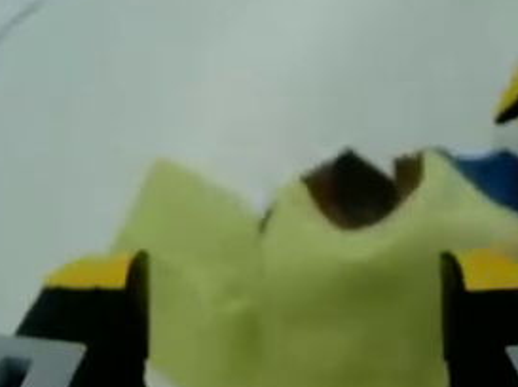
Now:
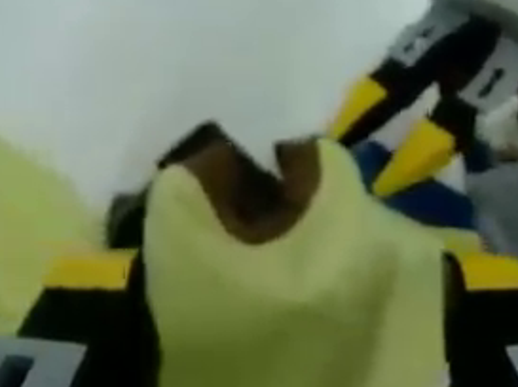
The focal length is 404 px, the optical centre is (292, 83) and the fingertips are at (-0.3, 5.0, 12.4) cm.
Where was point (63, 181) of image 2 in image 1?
[238, 198]
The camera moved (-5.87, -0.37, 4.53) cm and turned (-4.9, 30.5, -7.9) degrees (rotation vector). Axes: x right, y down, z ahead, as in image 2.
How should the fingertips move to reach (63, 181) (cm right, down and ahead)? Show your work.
Same point in image 1: (238, 198)
Lens distortion: too large to triangulate
Depth by eye: about 13.9 cm
Right of the camera: about -9.1 cm
Down from the camera: about 3.9 cm
Offset = (right, down, depth) - fingertips = (-9.1, 3.9, 13.9) - (-0.3, 5.0, 12.4) = (-8.8, -1.1, 1.5) cm
Is that point where the fingertips would close? no
